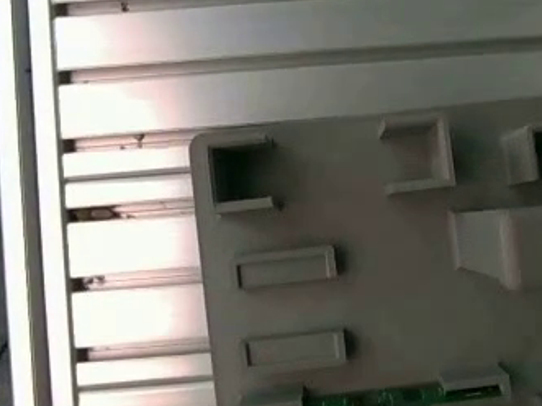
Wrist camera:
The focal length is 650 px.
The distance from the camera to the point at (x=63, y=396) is 38 centimeters.
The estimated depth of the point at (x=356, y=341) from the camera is 36 centimeters.
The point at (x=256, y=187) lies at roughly 37 centimeters from the camera.
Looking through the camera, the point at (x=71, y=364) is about 38 centimeters away.
